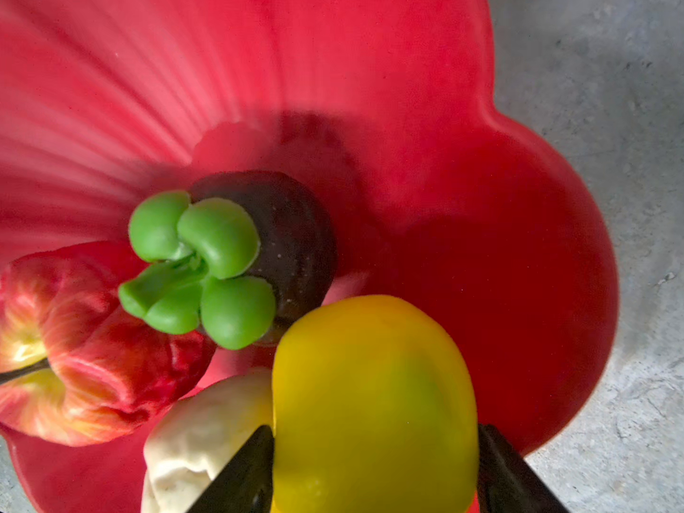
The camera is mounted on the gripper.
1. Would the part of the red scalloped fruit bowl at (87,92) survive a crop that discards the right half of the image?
Yes
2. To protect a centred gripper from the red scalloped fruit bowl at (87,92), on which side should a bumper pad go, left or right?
Left
